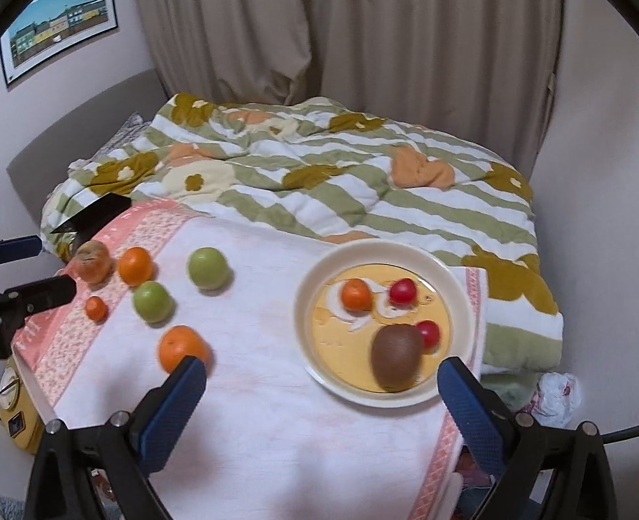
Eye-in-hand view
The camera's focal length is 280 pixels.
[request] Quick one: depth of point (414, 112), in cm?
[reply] 116.2 cm
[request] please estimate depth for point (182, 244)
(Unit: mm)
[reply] 399 mm
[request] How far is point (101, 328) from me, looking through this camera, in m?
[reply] 0.303 m
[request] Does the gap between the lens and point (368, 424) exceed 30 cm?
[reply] No
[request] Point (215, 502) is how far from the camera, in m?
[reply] 0.174 m
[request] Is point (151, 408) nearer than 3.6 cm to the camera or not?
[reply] No
